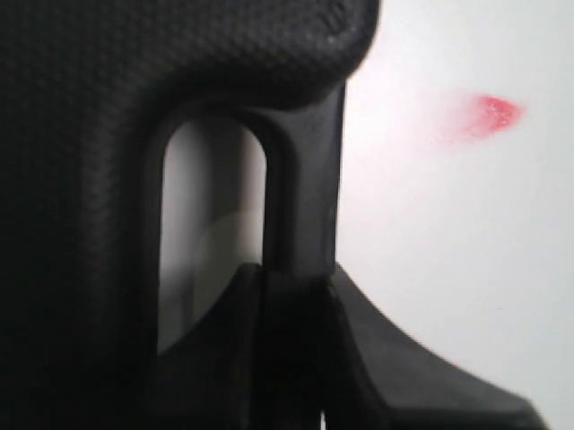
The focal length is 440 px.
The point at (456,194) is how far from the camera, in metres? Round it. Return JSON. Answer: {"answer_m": 0.14}
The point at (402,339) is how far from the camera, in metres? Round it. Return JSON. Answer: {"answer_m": 0.08}
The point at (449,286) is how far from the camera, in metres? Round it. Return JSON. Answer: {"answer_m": 0.15}
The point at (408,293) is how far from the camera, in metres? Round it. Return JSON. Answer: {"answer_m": 0.15}
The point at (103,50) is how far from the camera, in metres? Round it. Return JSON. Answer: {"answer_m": 0.06}
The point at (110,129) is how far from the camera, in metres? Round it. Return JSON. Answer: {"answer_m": 0.07}
